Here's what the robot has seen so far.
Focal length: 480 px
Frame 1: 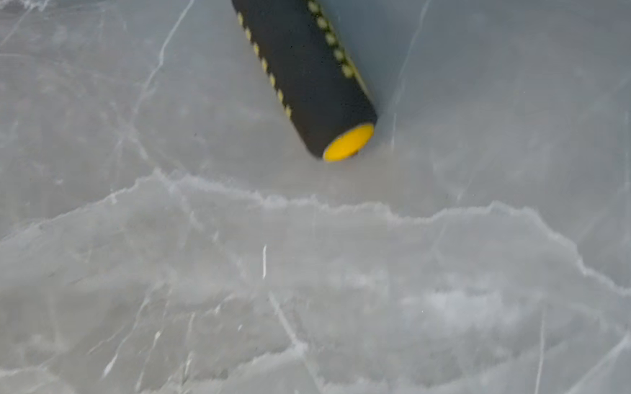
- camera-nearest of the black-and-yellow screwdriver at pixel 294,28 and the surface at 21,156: the black-and-yellow screwdriver at pixel 294,28
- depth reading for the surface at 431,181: 17.0cm
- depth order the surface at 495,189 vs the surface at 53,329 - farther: the surface at 53,329
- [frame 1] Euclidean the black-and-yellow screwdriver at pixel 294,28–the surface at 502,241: 9.4cm
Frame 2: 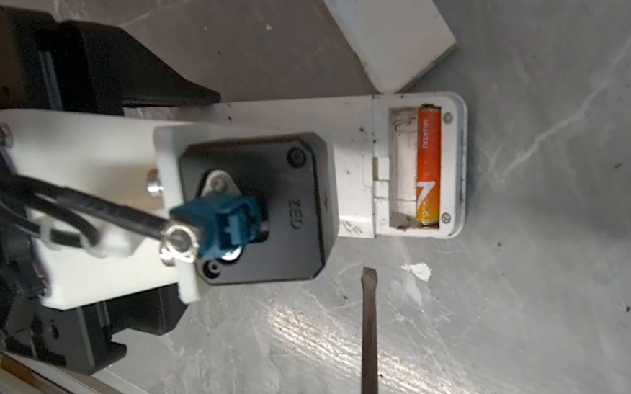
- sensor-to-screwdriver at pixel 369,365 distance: 13.7cm
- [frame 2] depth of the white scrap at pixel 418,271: 21.4cm
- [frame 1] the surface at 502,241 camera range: 16.1cm
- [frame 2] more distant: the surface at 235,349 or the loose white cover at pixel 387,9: the surface at 235,349
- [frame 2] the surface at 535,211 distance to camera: 19.1cm
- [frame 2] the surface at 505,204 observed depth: 19.6cm
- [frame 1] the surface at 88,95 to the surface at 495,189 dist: 16.7cm
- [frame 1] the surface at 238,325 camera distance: 19.5cm
